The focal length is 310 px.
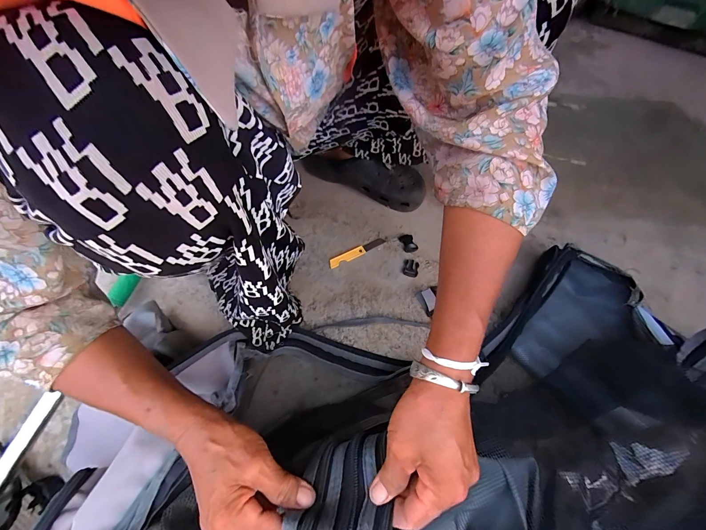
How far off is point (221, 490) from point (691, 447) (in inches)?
18.41

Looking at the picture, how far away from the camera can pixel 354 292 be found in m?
0.524

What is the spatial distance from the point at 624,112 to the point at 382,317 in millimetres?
877

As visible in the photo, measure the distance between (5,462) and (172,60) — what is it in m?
0.579

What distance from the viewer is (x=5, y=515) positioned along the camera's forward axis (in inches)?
15.68

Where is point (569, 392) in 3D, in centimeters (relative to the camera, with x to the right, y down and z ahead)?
(29.7, 17.5, 42.3)

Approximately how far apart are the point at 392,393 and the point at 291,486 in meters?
0.217

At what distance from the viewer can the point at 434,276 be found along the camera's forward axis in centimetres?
54.6

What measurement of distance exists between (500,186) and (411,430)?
7.92 inches

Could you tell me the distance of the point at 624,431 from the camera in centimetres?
39.9

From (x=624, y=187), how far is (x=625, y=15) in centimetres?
60.7

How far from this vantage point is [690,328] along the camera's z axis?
0.515 m

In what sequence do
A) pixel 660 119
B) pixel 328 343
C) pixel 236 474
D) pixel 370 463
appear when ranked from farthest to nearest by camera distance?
pixel 660 119 → pixel 328 343 → pixel 370 463 → pixel 236 474

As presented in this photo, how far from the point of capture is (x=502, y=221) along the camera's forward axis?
9.65 inches

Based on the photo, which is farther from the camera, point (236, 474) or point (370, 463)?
point (370, 463)

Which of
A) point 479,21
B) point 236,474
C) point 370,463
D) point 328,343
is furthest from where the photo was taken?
point 328,343

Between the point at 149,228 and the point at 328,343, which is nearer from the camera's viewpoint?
the point at 149,228

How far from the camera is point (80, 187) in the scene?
121 millimetres

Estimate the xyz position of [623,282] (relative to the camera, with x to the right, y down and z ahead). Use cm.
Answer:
(41.1, 2.6, 46.9)

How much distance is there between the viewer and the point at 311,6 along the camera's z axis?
18.3 cm

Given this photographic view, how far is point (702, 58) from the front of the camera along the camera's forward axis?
0.888 m

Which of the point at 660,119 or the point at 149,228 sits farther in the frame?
the point at 660,119

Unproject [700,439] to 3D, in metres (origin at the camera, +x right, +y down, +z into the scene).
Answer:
(0.372, 0.186, 0.330)
